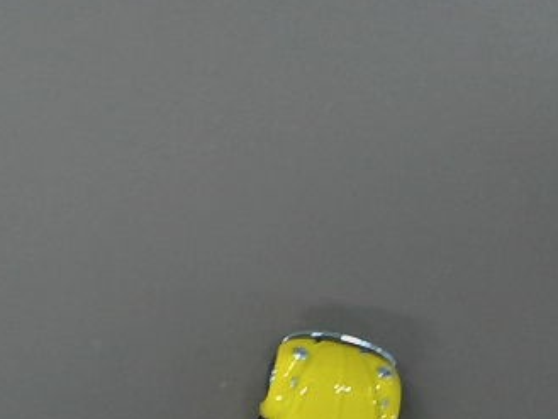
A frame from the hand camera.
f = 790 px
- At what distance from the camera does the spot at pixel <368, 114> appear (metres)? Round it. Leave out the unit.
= 0.31
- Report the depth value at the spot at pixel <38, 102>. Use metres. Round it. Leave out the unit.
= 0.29
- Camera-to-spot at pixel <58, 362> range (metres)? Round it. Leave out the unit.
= 0.30
